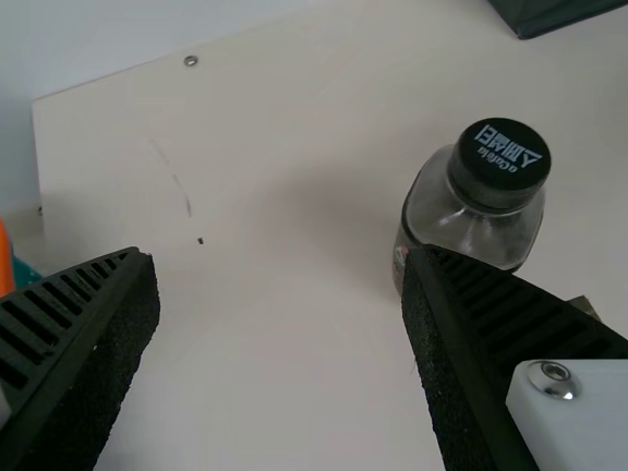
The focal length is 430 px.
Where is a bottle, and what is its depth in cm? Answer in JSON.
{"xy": [474, 200], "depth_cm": 18.4}
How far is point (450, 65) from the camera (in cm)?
41.8
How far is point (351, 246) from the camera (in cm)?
34.4
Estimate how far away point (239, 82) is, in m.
0.429
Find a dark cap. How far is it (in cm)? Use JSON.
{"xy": [498, 169], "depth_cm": 17.5}
